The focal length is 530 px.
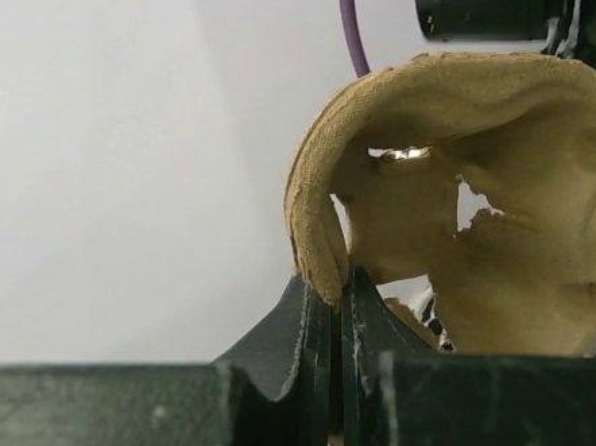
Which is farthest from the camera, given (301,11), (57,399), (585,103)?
(301,11)

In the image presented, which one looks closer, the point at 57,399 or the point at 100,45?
the point at 57,399

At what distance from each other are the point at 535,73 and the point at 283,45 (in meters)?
0.65

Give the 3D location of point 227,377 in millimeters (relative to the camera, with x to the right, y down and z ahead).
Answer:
(-4, 10, 34)

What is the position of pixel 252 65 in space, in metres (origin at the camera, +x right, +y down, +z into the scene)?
(-0.060, -0.214, 0.719)

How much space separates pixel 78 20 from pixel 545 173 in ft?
2.15

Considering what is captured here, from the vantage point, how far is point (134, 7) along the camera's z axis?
0.67 m

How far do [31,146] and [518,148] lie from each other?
2.111 feet

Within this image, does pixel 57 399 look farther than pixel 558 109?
No

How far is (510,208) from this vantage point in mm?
151

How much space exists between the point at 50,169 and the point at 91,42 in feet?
0.53

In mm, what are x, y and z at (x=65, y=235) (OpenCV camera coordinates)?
(-286, 14, 682)

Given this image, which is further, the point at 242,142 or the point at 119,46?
the point at 242,142

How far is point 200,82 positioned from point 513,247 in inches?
24.14

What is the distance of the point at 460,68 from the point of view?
0.367 ft

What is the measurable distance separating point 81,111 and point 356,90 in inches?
24.96

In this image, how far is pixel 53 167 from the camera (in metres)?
0.67

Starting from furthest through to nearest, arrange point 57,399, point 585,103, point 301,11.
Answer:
point 301,11, point 585,103, point 57,399

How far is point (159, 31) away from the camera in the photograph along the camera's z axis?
68.1cm

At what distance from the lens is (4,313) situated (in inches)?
26.56

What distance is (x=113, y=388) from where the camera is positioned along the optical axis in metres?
0.03

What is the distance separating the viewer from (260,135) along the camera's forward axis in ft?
2.41

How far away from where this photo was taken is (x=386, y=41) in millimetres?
771
